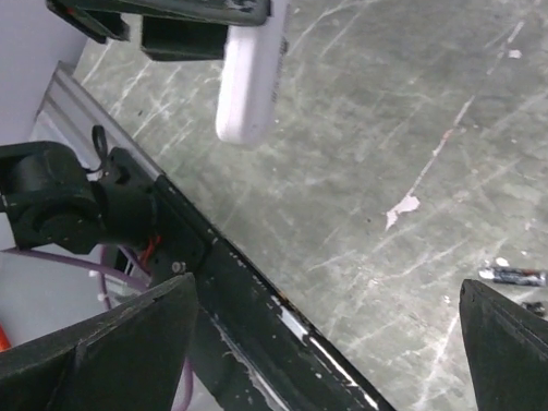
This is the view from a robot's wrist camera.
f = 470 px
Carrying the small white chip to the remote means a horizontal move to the left in the frame.
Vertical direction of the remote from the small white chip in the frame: up
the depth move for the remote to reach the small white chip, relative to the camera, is farther
